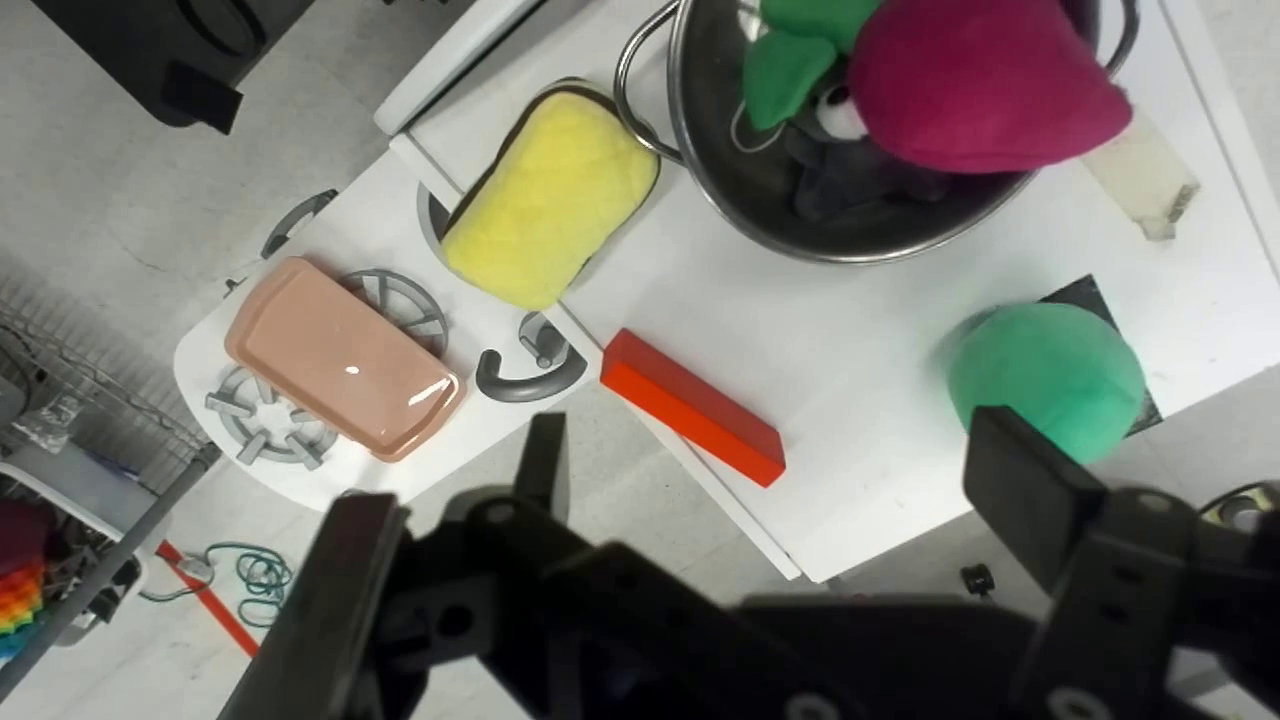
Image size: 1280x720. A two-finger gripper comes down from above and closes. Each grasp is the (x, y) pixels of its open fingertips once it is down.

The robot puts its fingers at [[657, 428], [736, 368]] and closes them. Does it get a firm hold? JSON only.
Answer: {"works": true}

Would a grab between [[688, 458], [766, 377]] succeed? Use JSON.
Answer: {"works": true}

